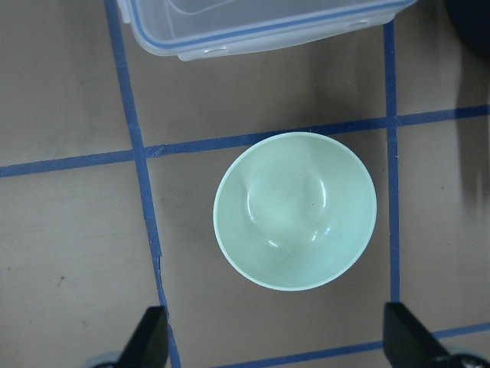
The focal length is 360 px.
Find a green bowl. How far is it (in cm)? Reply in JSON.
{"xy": [295, 211], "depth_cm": 34.5}
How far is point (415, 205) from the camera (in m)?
0.356
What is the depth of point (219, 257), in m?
0.354
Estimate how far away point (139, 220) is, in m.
0.339
